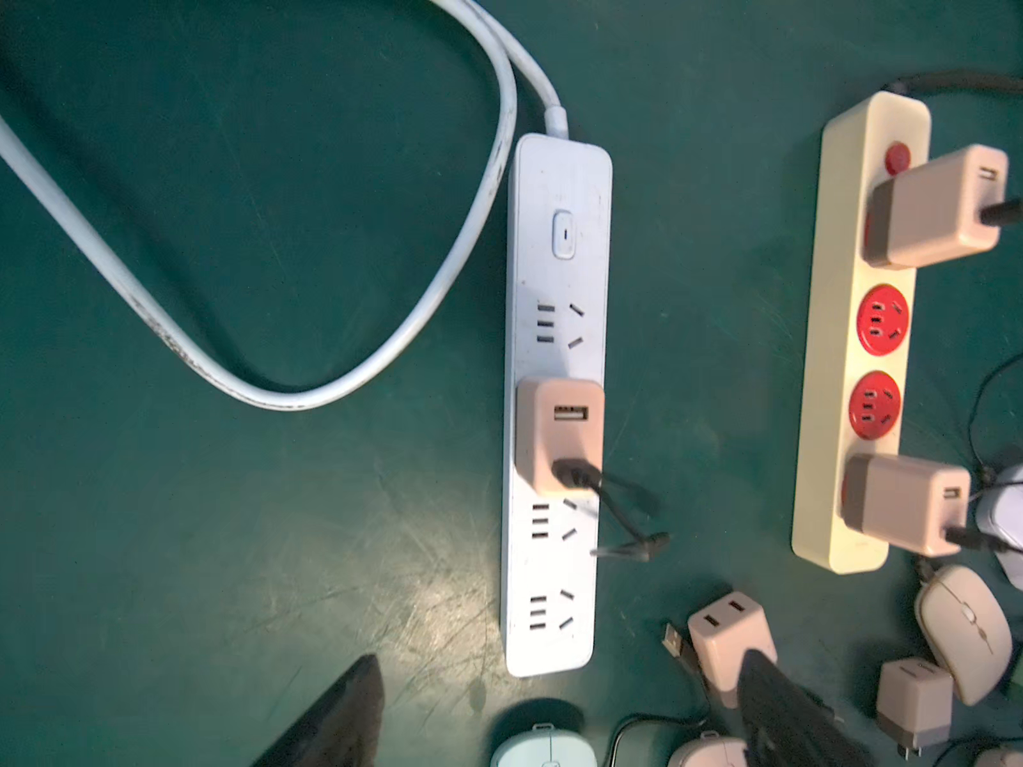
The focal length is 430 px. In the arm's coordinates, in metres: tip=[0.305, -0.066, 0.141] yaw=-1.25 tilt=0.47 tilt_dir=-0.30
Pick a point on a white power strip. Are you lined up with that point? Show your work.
White power strip: at (876, 137)
Where the gripper would land: (487, 500)
Offset right in the picture: about 0.199 m
Offset up in the picture: about 0.175 m
Picture right, in the arm's axes = (cos(yaw), sin(yaw)) = (cos(-1.25), sin(-1.25)) = (0.315, -0.949)
Picture up, in the arm's axes = (-sin(yaw), cos(yaw)) = (0.949, 0.315)
Move = offset right * picture right + offset up * picture up = 0.199 * (0.315, -0.949) + 0.175 * (0.949, 0.315) = (0.229, -0.134) m
New position = tip + move = (0.305, -0.066) + (0.229, -0.134) = (0.534, -0.200) m
Distance to move = sqrt(0.229^2 + (-0.134)^2) = 0.265 m
Lined up (within 0.02 m)? 0.265 >= 0.02, so no
